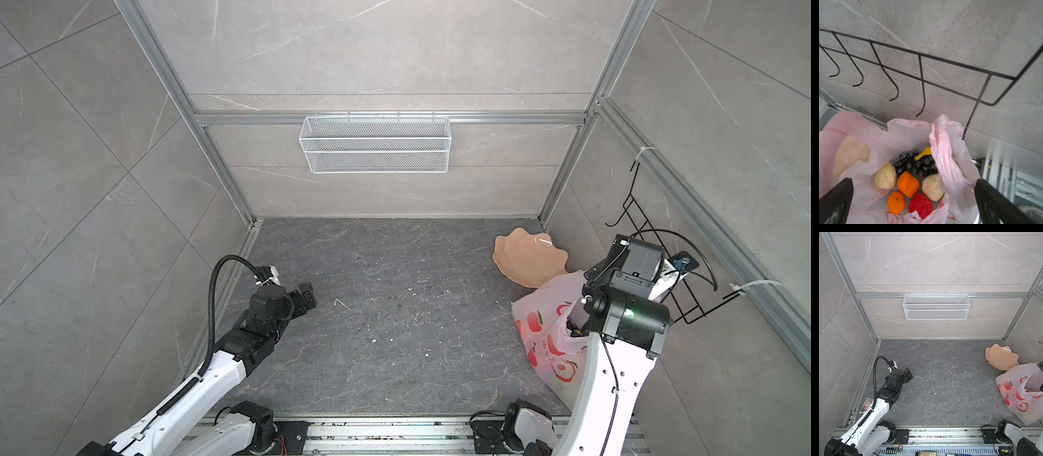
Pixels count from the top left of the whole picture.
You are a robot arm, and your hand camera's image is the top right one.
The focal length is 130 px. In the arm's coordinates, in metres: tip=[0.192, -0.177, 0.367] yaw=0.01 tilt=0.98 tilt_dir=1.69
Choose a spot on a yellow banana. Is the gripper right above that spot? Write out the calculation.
Yellow banana: at (924, 152)
Spot straight below the gripper: (930, 185)
Error right in the image ≈ -0.014 m
Error up in the image ≈ 0.087 m
Image right, in the arm's axes = (cos(yaw), sin(yaw)) = (cos(0.01), sin(0.01)) = (1.000, 0.010)
Image up, in the arm's axes = (-sin(yaw), cos(yaw)) = (-0.010, 1.000)
Move = error right × image right + error up × image up = -0.014 × (1.000, 0.010) + 0.087 × (-0.010, 1.000) = (-0.015, 0.087) m
New position = tip + move = (0.192, -0.177) + (-0.015, 0.087) = (0.177, -0.090) m
Length of the move = √((-0.015)² + 0.087²) = 0.088 m
Lined up (within 0.02 m)? 0.088 ≥ 0.02, so no
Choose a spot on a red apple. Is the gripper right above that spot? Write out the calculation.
Red apple: at (920, 205)
Spot straight below the gripper: (930, 185)
Error right in the image ≈ -0.029 m
Error up in the image ≈ -0.046 m
Image right, in the arm's axes = (cos(yaw), sin(yaw)) = (cos(0.01), sin(0.01)) = (1.000, 0.010)
Image up, in the arm's axes = (-sin(yaw), cos(yaw)) = (-0.010, 1.000)
Move = error right × image right + error up × image up = -0.029 × (1.000, 0.010) + (-0.046) × (-0.010, 1.000) = (-0.029, -0.046) m
New position = tip + move = (0.192, -0.177) + (-0.029, -0.046) = (0.163, -0.223) m
Length of the move = √((-0.029)² + (-0.046)²) = 0.054 m
Lined up (within 0.02 m)? 0.054 ≥ 0.02, so no
